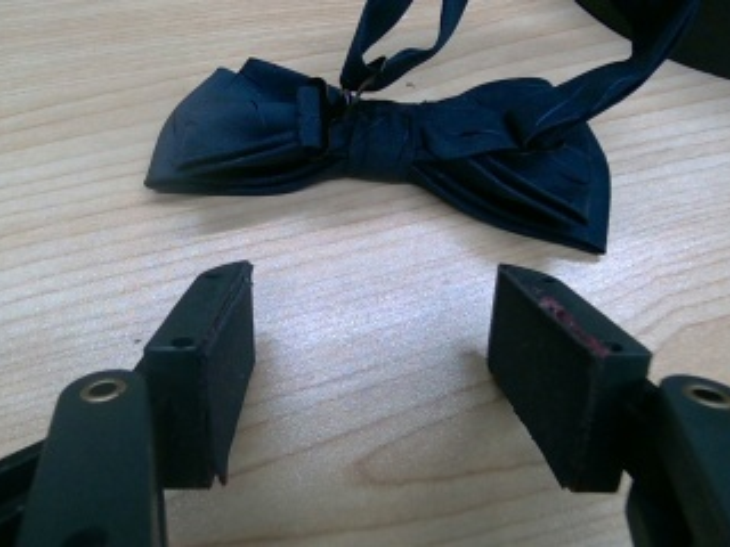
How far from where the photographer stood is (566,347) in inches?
2.87

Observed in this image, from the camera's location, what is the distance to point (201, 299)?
7.8 centimetres

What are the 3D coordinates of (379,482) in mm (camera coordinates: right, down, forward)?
(3, 40, 96)

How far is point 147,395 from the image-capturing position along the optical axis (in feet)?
0.200

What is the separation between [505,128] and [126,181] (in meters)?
0.098

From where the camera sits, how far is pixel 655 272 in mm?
126

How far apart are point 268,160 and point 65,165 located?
60 mm

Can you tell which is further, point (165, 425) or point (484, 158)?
point (484, 158)

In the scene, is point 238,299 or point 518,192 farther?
point 518,192

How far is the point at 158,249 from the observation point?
119mm

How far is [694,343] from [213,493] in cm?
10.9

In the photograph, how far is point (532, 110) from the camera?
0.385 feet

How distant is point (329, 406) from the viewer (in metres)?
0.103

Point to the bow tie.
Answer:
(391, 147)

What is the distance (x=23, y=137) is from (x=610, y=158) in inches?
6.59

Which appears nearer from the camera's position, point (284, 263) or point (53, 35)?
point (284, 263)

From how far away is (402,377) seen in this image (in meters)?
0.107

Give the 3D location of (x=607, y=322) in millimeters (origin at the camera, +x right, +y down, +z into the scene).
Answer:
(35, 7, 74)
